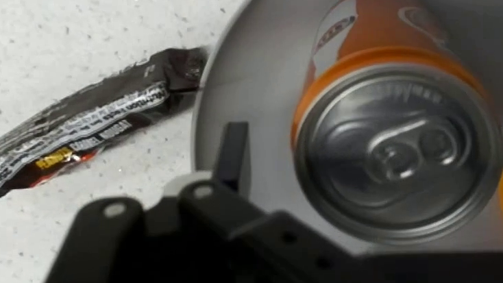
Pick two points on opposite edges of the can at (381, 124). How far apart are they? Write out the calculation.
Real size: about 5.4 cm
Edge pixels: (299, 181), (465, 68)
Size in pixels = sqrt((465 - 299)^2 + (181 - 68)^2) = 201 px
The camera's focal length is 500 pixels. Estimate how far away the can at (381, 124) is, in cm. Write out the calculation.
Depth = focal length * real size / size in pixels = 500 * 5.4 / 201 = 13.4 cm
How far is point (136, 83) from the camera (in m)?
0.223
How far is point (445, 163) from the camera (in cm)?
13.1
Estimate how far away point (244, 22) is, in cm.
22.1
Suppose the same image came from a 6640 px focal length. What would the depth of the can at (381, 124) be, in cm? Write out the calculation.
Depth = focal length * real size / size in pixels = 6640 * 5.4 / 201 = 178.4 cm
